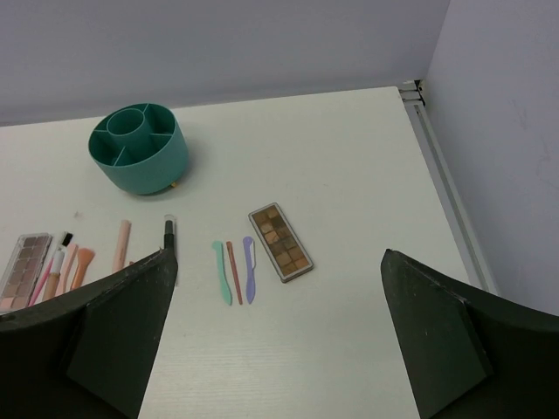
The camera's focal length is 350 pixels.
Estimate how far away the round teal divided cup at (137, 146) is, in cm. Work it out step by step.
True size: about 14.6 cm
Opposite edges: (119, 110), (160, 191)
Size in pixels = sqrt((160 - 119)^2 + (191 - 110)^2) = 91 px
Distance from the camera = focal length * true size / size in pixels = 350 * 14.6 / 91 = 56.2 cm
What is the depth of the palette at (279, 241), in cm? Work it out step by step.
True size: about 5.0 cm
Opposite edges: (266, 249), (294, 234)
Size in pixels = sqrt((294 - 266)^2 + (249 - 234)^2) = 32 px
Distance from the camera = focal length * true size / size in pixels = 350 * 5.0 / 32 = 54.7 cm
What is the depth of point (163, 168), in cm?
56.0
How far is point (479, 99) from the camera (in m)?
0.544
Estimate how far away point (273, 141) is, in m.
0.654
